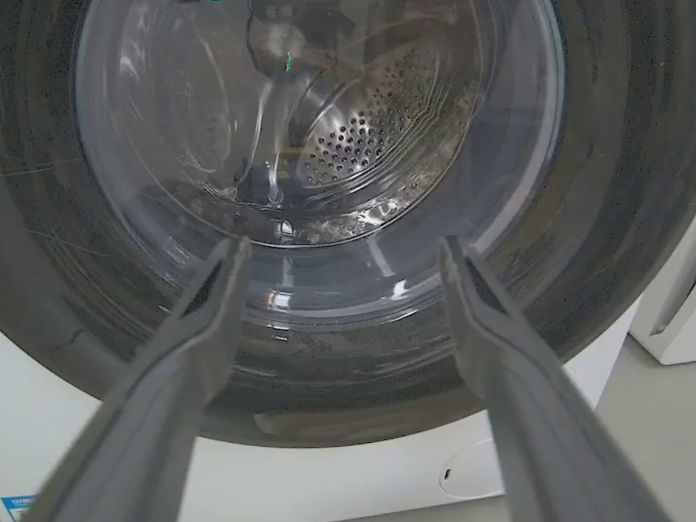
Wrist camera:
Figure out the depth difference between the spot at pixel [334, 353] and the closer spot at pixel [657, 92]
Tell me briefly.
My estimate is 100 mm.
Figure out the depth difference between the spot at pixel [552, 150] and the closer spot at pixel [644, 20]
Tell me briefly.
My estimate is 73 mm.
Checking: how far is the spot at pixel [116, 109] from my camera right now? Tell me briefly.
Around 299 mm.
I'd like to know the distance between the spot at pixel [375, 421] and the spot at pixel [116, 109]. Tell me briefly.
My estimate is 298 mm.
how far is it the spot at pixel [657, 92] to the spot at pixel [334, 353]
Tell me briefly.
I get 287 mm.
